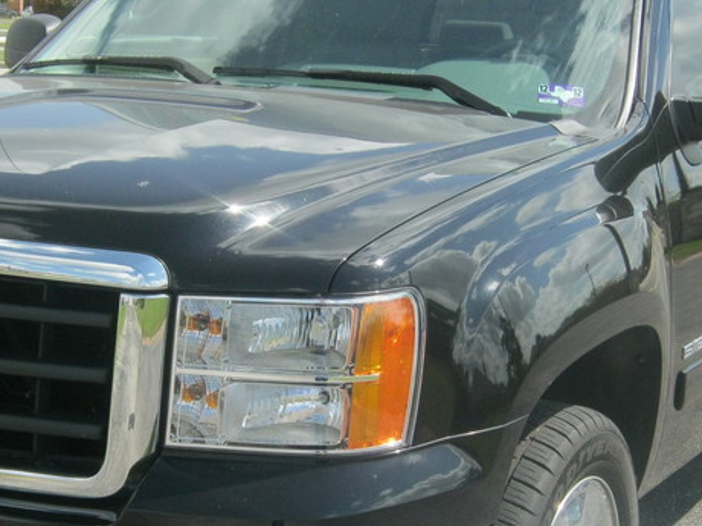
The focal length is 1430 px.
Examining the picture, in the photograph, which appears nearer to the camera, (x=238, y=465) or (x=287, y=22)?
(x=238, y=465)

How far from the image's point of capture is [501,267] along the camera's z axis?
8.34ft

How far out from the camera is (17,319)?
2319 mm

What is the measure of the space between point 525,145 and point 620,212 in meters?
0.25

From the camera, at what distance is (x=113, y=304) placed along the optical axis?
2.27m

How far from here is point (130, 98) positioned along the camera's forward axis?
10.9 feet

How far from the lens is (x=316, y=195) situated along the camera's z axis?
2.52m

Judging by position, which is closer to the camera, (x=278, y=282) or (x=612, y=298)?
(x=278, y=282)

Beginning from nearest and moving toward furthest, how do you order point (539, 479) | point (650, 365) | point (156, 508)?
point (156, 508), point (539, 479), point (650, 365)

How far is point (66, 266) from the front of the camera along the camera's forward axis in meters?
2.28

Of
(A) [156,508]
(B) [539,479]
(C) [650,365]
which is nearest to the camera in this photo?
(A) [156,508]

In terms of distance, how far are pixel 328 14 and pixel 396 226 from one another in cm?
145

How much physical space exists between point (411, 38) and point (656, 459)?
121 cm

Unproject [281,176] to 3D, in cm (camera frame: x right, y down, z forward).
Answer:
(-13, -16, 260)

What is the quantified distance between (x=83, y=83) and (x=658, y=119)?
1.42 metres

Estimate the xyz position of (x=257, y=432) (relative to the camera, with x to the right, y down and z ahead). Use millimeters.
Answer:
(-149, 270, 2270)

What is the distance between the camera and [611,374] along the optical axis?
10.3 ft

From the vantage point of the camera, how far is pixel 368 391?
90.1 inches

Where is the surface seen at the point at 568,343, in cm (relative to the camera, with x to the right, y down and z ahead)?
(41, 15, 271)

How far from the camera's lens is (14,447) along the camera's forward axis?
2.36m

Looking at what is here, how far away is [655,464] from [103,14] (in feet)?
6.72

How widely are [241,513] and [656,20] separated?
1996 mm

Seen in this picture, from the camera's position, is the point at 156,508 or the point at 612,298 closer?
the point at 156,508
